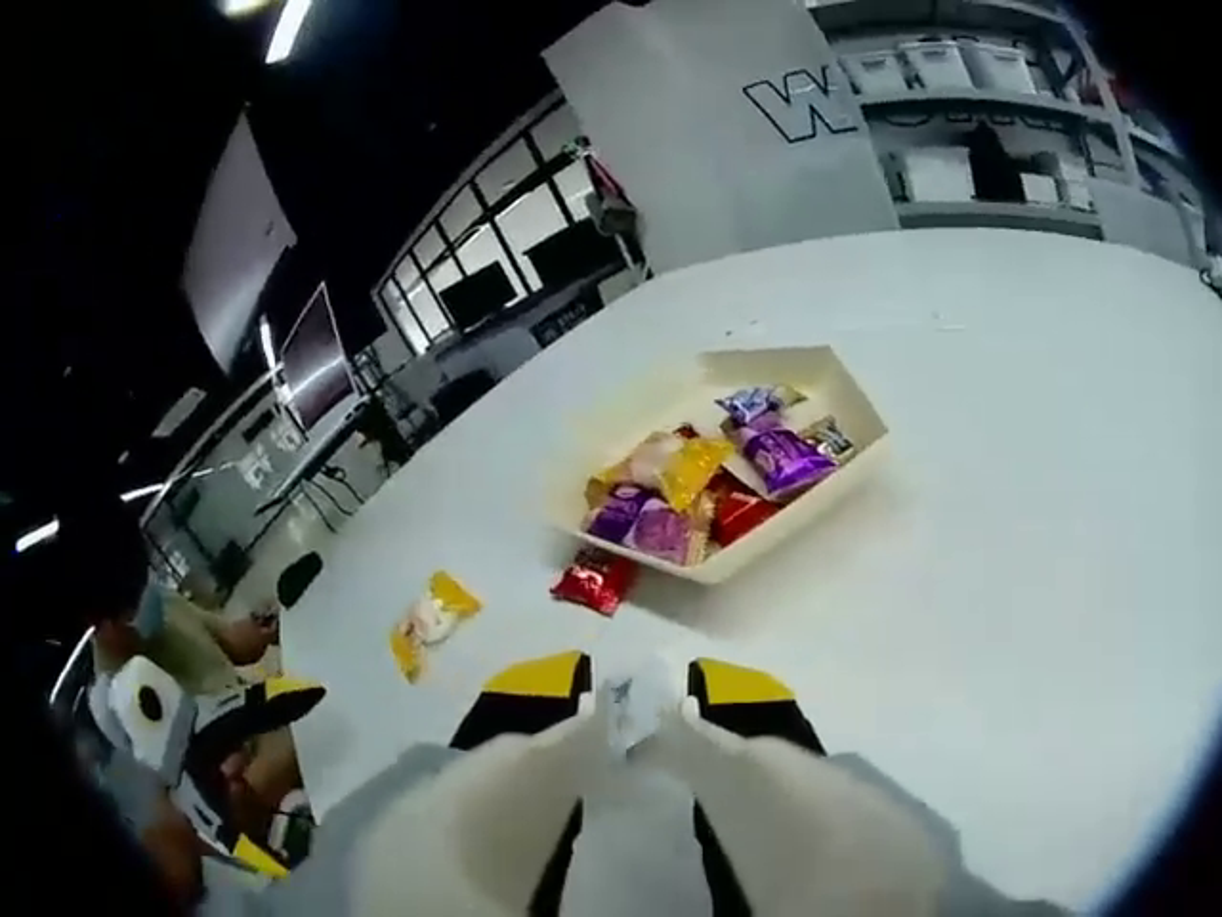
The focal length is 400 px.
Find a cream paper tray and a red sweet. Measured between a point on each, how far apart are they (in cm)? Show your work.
Cream paper tray: pixel (676, 396), depth ≈ 32.1 cm
Red sweet: pixel (600, 577), depth ≈ 20.5 cm
Difference in the image plane ≈ 12.9 cm
Depth difference = 32.1 - 20.5 = 11.6 cm
Total distance = √(difference in the image plane² + depth difference²) = √(12.9² + 11.6²) = 17.3 cm
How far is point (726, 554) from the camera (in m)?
0.15
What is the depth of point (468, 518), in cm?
34.5
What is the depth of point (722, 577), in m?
0.17
